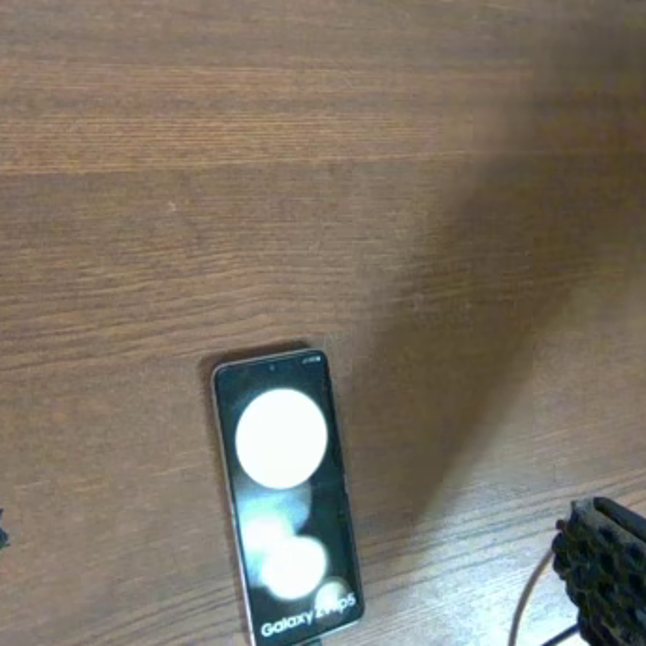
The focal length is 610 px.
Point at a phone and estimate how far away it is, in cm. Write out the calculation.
Position in the image: (281, 443)
Edge pixels: (232, 508), (345, 490)
Span in pixels = √((345 - 232)² + (508 - 490)²) = 114 px
Physical span ≈ 6.9 cm
Depth = focal length × physical span / span in pixels = 610 × 6.9 / 114 = 36.9 cm
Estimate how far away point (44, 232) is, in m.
0.318
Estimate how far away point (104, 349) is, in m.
0.325
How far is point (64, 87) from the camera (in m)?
0.328
